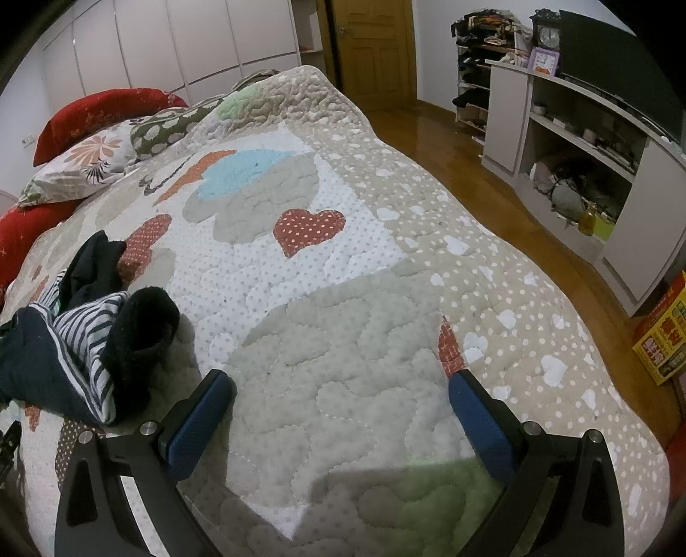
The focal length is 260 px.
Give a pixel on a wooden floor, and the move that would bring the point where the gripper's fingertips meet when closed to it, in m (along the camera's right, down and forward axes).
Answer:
(515, 214), offset (0.821, -0.411, 0.854)

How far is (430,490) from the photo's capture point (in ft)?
0.228

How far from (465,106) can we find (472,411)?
7.168 feet

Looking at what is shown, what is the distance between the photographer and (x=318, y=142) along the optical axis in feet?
0.792

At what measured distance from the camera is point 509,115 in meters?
0.872

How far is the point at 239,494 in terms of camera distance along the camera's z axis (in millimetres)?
74

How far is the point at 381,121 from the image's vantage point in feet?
6.247

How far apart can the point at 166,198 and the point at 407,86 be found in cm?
294.7

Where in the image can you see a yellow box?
(663,342)

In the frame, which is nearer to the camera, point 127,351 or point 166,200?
point 127,351

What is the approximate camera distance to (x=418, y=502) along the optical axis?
67mm

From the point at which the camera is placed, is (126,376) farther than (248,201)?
No

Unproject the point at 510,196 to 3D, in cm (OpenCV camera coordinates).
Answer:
(88.3, -50.4, 106.9)

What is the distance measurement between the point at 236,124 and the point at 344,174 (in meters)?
0.282

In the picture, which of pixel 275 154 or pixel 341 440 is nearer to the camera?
pixel 341 440

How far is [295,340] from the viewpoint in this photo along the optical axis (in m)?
0.115

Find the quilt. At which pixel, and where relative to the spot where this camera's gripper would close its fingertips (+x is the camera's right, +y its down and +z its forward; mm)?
(343, 342), offset (1, -16, -17)

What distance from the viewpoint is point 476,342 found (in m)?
0.108

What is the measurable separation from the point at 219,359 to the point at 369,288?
0.081 m

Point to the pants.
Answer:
(86, 338)

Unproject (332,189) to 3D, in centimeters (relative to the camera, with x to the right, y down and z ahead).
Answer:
(-0.4, -7.8, 18.4)
